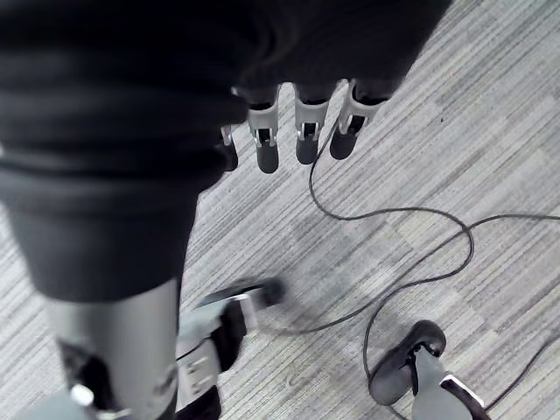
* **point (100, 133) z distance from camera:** 0.068 m
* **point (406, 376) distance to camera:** 0.551 m
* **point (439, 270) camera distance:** 0.590 m
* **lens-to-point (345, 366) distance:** 0.600 m
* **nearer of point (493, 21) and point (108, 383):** point (108, 383)
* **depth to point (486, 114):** 0.601 m
